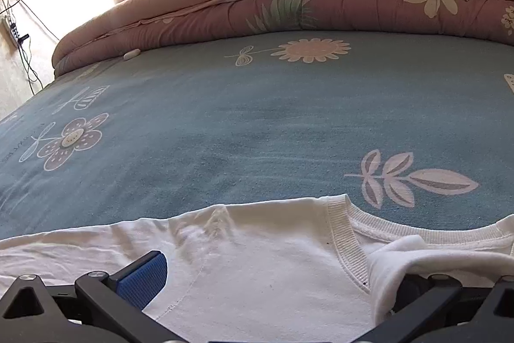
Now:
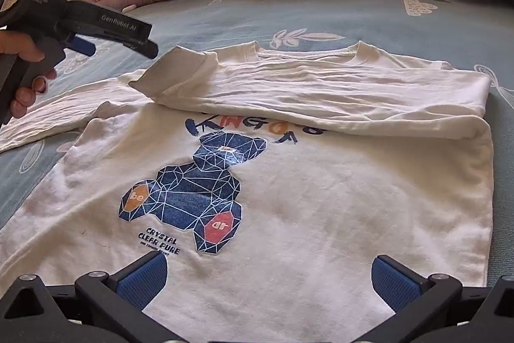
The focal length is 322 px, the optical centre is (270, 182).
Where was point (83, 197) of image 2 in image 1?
out of view
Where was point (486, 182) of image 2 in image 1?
out of view
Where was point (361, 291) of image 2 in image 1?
out of view
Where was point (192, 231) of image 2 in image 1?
out of view
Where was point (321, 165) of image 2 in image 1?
out of view
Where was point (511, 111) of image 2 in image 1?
out of view
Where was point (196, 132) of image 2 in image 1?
out of view
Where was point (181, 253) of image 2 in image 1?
out of view
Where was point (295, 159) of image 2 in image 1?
out of view
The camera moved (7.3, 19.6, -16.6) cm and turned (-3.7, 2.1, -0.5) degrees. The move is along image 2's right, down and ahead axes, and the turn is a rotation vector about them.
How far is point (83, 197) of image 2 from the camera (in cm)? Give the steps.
Match in image 1: out of view, so can't triangulate
Estimated depth ≈ 26.4 cm
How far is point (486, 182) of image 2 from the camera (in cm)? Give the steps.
Match in image 1: out of view, so can't triangulate
Estimated depth ≈ 18.8 cm
